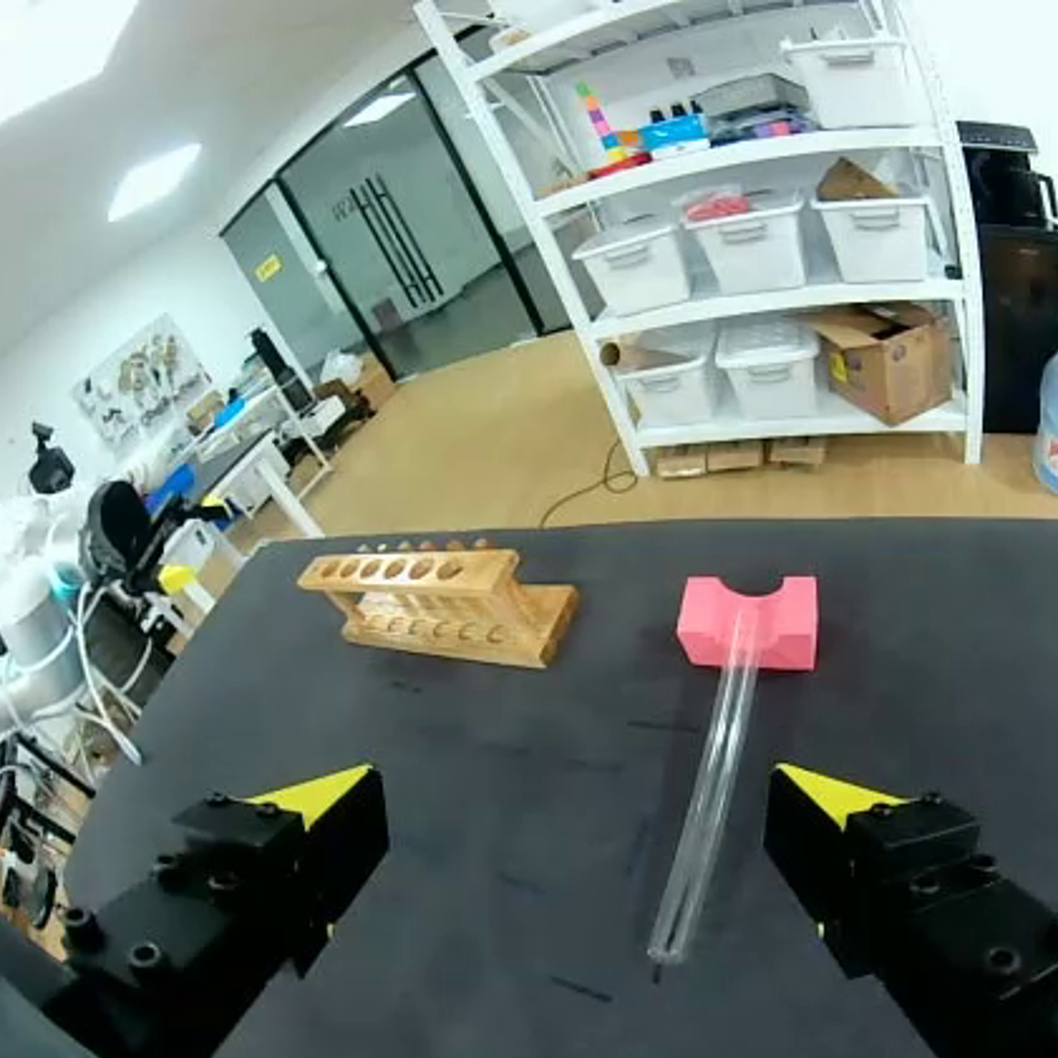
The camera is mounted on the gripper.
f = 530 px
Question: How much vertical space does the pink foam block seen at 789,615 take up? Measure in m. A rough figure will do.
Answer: 0.04 m

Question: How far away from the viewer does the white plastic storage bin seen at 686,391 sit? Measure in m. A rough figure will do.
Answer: 1.55 m

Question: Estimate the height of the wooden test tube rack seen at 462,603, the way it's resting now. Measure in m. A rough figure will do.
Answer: 0.09 m

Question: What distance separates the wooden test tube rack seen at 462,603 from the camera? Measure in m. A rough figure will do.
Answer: 0.40 m

